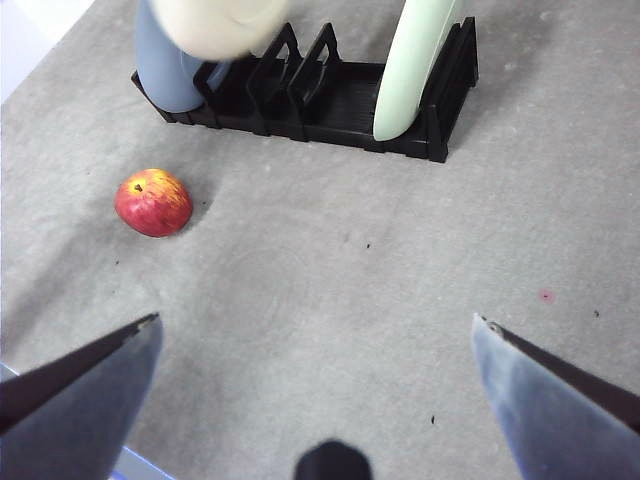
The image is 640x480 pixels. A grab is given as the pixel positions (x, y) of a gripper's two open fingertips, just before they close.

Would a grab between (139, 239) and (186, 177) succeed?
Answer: Yes

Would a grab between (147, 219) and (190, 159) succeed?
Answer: No

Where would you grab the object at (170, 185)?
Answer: [[127, 234], [185, 176]]

